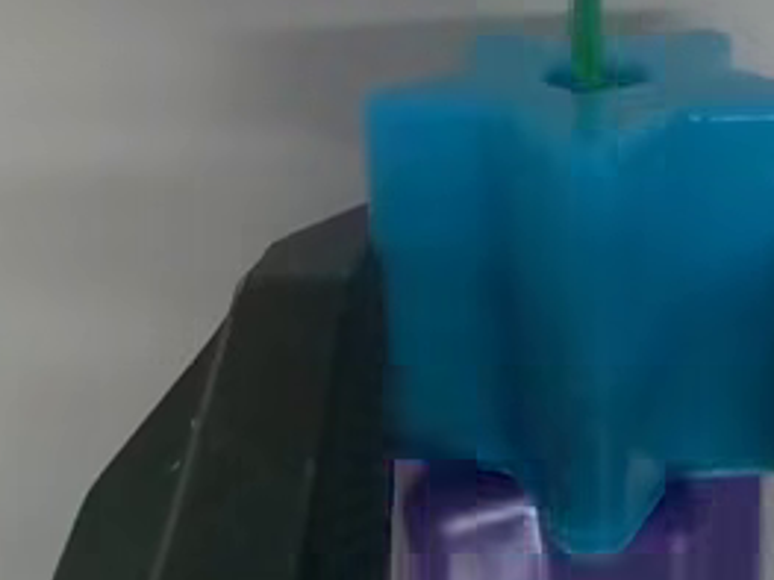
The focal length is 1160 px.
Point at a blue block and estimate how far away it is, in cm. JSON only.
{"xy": [598, 254], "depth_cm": 7.7}
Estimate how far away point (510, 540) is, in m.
0.092
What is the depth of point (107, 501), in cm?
6.5
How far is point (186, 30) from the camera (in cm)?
10.0
